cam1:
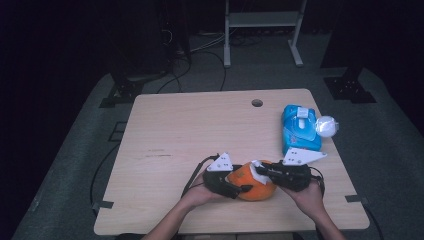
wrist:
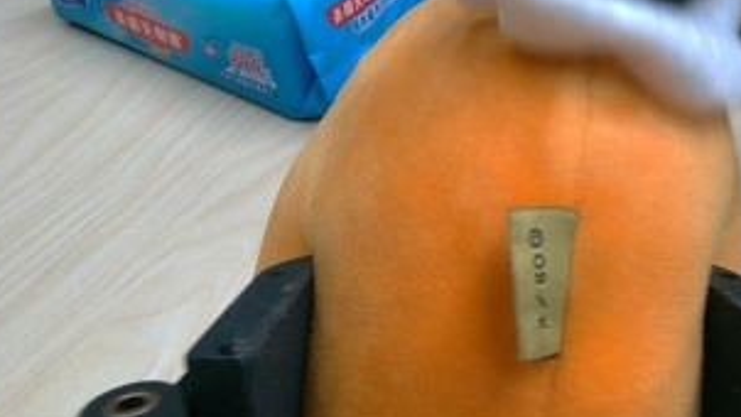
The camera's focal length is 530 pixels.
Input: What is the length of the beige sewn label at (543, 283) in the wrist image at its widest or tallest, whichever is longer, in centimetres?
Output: 2.0 cm.
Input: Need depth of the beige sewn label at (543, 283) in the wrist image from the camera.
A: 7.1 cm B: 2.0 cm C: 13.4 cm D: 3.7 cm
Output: A
